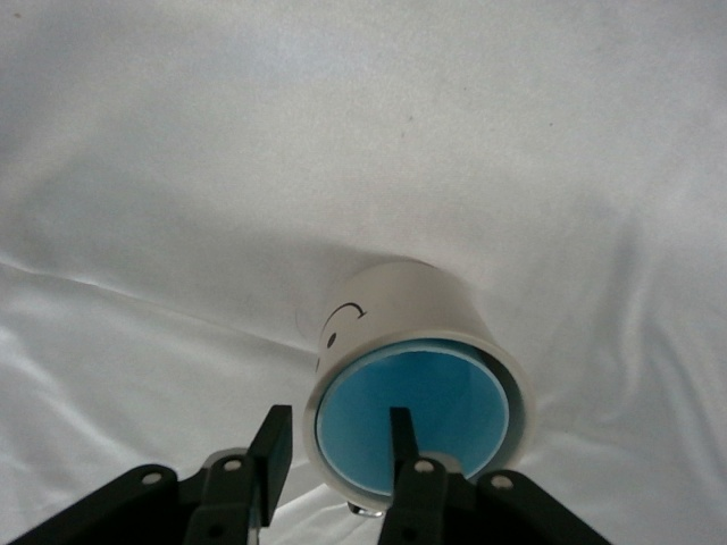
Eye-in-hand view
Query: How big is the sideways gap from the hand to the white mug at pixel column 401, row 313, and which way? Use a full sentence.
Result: In the left-right direction, the white mug at pixel column 401, row 313 is displaced from the claw by 0.9 inches right.
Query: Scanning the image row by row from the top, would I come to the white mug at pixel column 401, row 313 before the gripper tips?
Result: Yes.
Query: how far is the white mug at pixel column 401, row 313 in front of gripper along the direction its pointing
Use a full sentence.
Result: Only counting the approach direction, the white mug at pixel column 401, row 313 is forward of the fingertip plane by 0.7 inches.
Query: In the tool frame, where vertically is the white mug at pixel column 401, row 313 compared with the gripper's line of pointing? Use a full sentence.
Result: The gripper's vertical error to the white mug at pixel column 401, row 313, expressed in its own frame, is 1.8 inches up.
